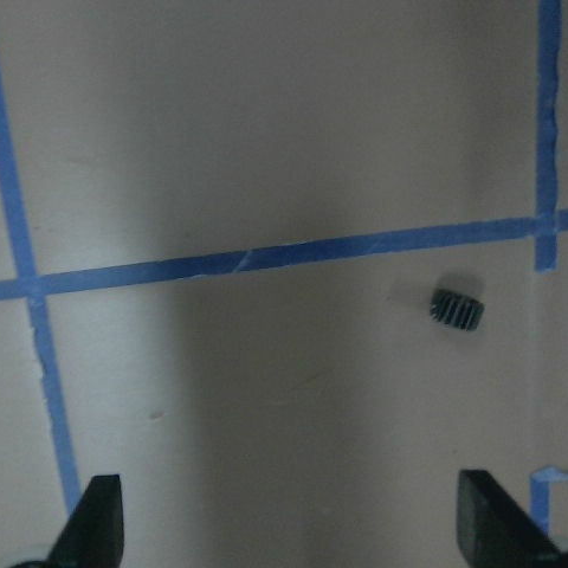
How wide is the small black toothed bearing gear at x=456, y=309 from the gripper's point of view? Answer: 2.4 centimetres.
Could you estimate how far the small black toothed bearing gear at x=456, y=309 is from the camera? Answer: 25.4 centimetres.
